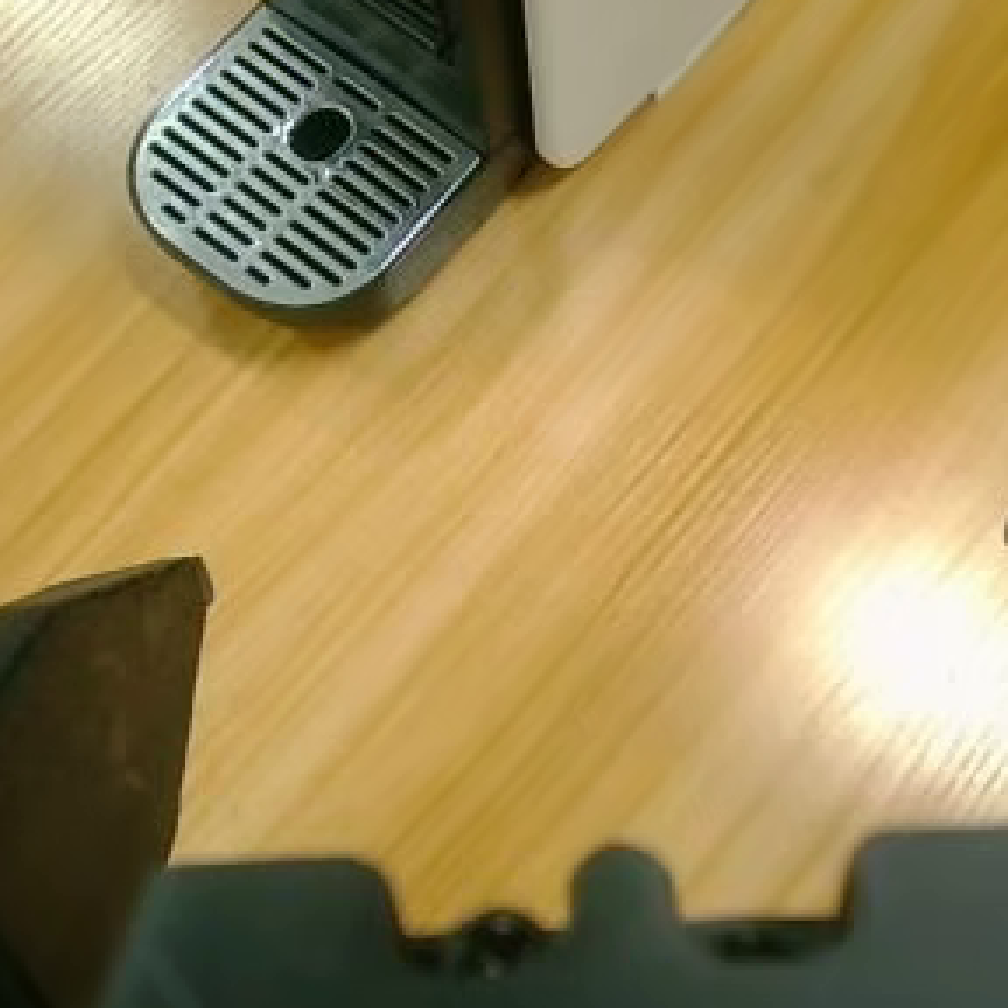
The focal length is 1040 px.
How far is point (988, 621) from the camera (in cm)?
29.1
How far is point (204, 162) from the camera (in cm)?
29.0
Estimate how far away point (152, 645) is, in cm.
10.6
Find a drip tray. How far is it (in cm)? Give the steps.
Pixel: (288, 176)
Endpoints: (174, 94), (424, 273)
Size in pixels = sqrt((424 - 174)**2 + (273 - 94)**2) = 307 px
True size ~ 8.7 cm
Depth = focal length * true size / size in pixels = 1040 * 8.7 / 307 = 29.5 cm
